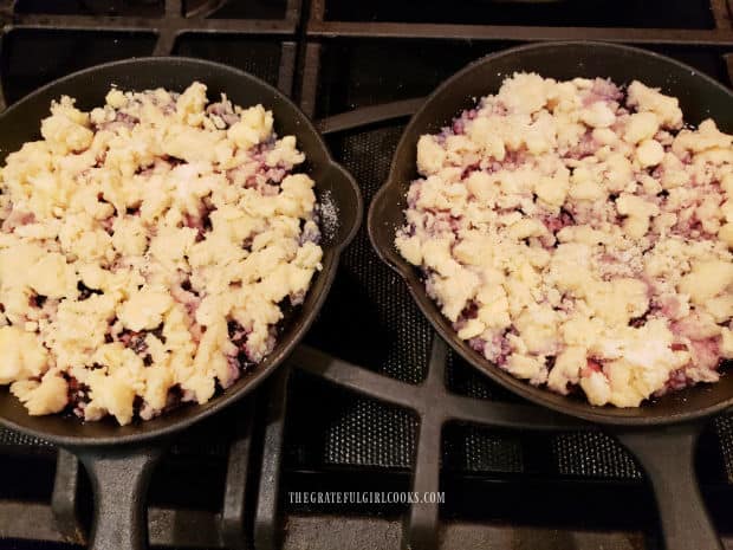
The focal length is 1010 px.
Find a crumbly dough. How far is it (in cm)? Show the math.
Position in the image: (579, 237)
Edges: (445, 130), (731, 357)
Span in the image = sqrt((731 - 445)^2 + (357 - 130)^2) = 365 px
Real span ≈ 13.5 cm
Depth = focal length * real span / span in the image = 1010 * 13.5 / 365 = 37.4 cm
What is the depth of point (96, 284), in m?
0.363
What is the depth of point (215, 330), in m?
0.350
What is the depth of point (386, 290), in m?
0.412
